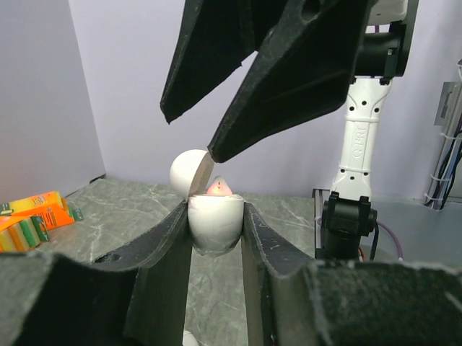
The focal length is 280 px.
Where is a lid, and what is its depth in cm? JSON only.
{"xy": [191, 169], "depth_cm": 11.7}
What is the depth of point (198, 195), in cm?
12.0
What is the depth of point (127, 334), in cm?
6.0
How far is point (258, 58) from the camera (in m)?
0.121
